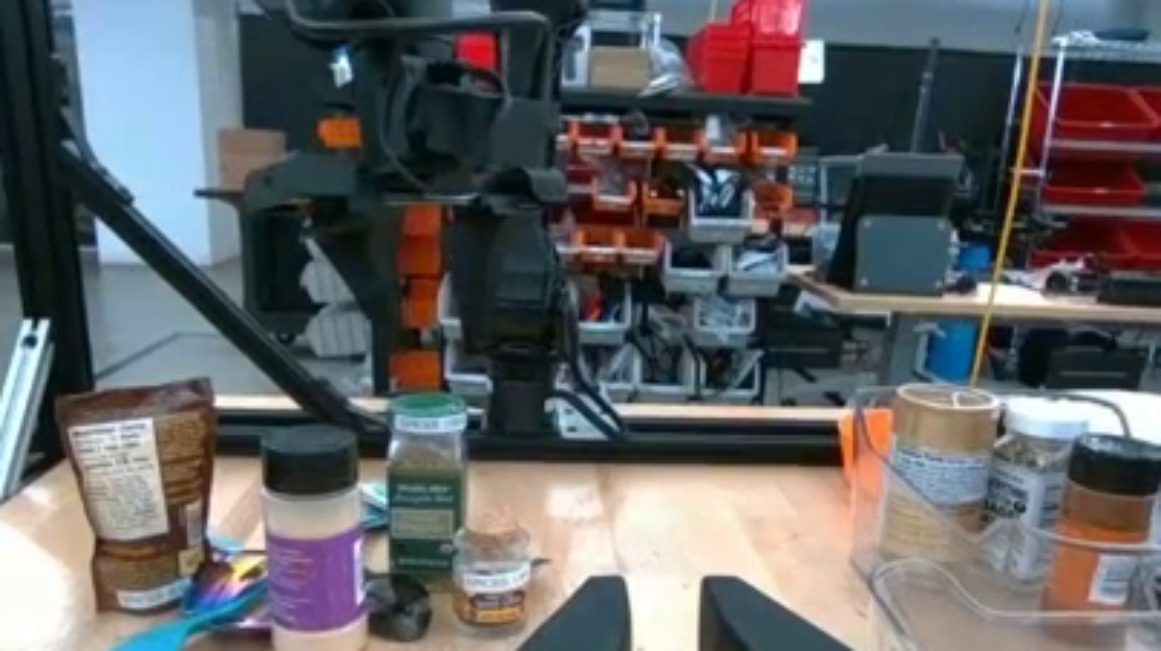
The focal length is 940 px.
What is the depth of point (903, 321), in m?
2.462
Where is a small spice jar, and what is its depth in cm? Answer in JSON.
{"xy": [1116, 470], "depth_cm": 47.4}
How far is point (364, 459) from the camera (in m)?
0.741
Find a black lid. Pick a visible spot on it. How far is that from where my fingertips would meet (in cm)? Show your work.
Where the fingertips would meet: pixel (661, 613), depth: about 10.9 cm
Black lid: pixel (309, 450), depth: about 42.2 cm
Forward = object depth - fingertip depth = 42.2 - 10.9 = 31.3 cm
Right of the fingertips: about -12.8 cm
Down from the fingertips: about -2.0 cm
Straight-line distance = sqrt(forward^2 + right^2 + down^2) = sqrt(31.3^2 + (-12.8)^2 + (-2.0)^2) = 33.9 cm
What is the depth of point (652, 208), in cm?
224.9
